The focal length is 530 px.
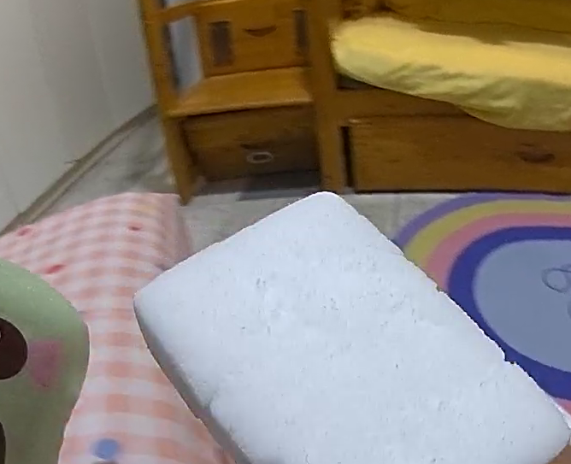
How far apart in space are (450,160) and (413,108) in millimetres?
169

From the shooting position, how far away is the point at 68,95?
1.923 m

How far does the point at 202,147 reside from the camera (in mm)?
1576

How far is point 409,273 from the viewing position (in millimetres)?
137

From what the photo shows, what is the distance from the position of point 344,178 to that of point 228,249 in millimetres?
1291

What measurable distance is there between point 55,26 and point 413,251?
1.604 metres

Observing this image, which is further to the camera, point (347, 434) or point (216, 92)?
point (216, 92)

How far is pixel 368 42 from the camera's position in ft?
4.204

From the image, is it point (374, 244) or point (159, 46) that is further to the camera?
point (159, 46)

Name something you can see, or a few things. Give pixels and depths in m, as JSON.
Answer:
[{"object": "white foam block", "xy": [344, 403], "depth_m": 0.112}]

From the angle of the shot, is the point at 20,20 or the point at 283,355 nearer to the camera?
the point at 283,355

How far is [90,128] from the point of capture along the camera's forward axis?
6.803ft

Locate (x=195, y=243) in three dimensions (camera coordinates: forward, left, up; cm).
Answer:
(133.1, 22.8, -2.4)

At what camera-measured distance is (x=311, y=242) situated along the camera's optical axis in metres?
0.144

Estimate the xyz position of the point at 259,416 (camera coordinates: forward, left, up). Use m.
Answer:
(0.110, 0.006, -0.040)

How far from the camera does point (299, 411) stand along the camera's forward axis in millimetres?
111

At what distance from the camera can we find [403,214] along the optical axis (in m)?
1.278

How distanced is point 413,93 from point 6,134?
4.236 ft
